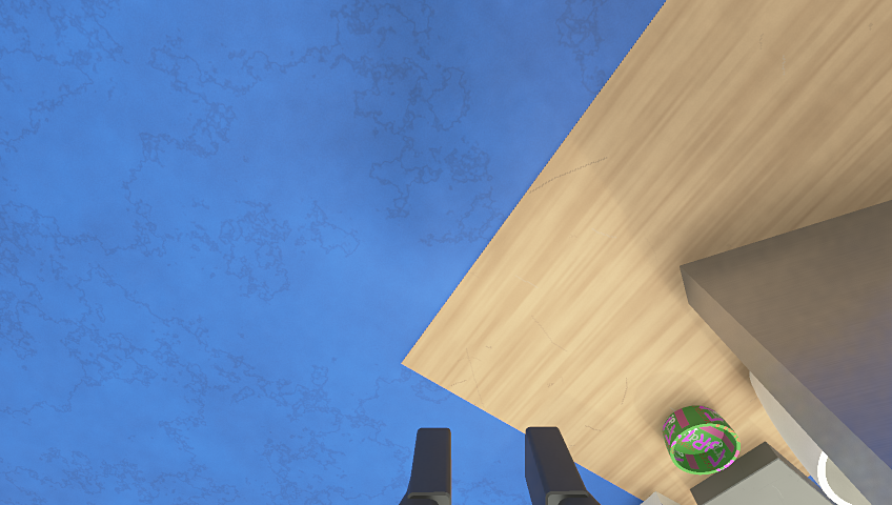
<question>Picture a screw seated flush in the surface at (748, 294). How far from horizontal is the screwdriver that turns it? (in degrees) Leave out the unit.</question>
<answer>0</answer>
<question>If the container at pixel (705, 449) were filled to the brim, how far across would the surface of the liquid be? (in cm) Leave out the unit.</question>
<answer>4</answer>
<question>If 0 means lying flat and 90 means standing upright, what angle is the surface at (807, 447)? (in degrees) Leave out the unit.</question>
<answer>89</answer>
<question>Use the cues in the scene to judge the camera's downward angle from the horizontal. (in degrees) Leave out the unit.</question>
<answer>68</answer>
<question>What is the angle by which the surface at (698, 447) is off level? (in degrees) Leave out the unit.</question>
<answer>1</answer>
